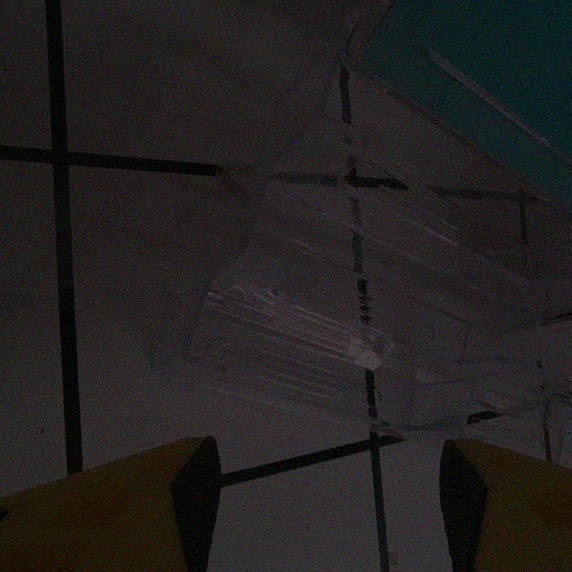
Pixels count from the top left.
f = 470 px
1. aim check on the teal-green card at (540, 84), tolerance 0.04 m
no
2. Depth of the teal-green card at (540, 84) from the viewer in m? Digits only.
0.108
